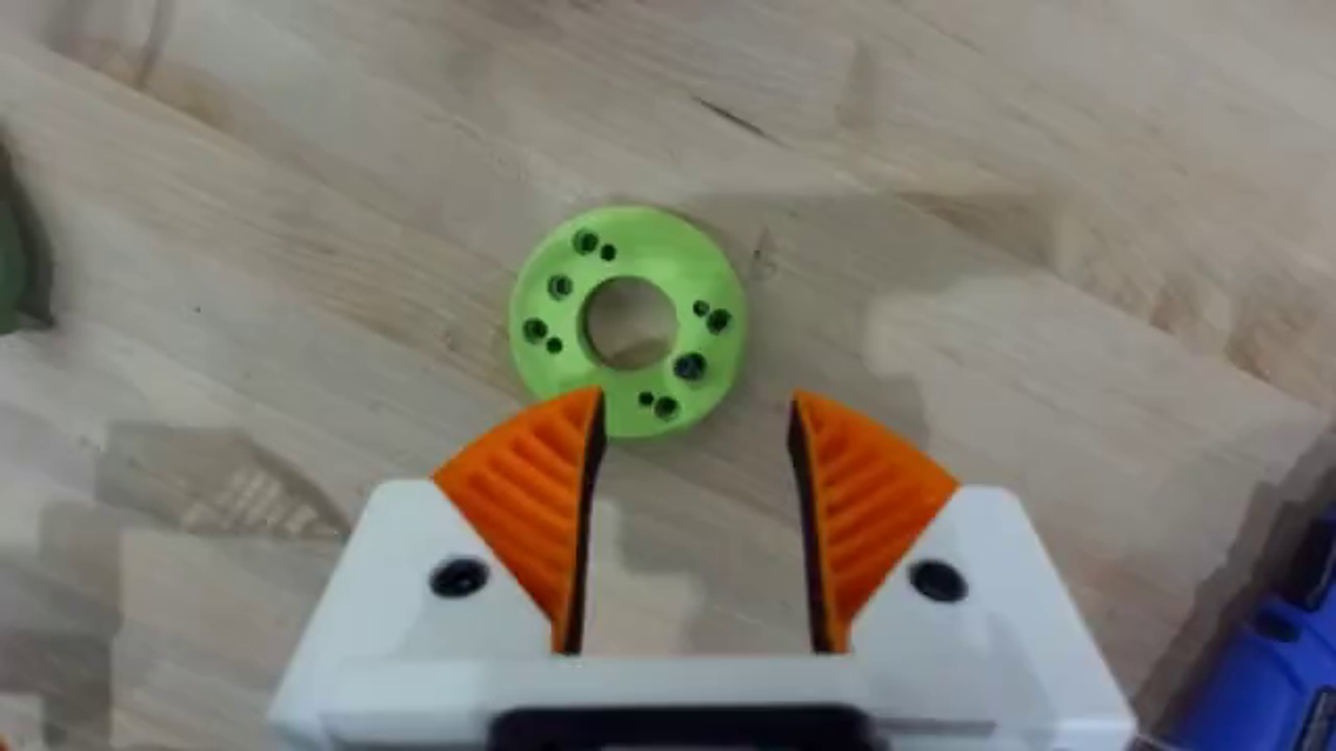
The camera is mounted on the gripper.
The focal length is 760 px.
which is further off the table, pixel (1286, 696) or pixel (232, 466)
pixel (1286, 696)
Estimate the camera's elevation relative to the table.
304 millimeters
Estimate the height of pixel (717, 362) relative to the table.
20 millimeters
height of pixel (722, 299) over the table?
20 millimeters
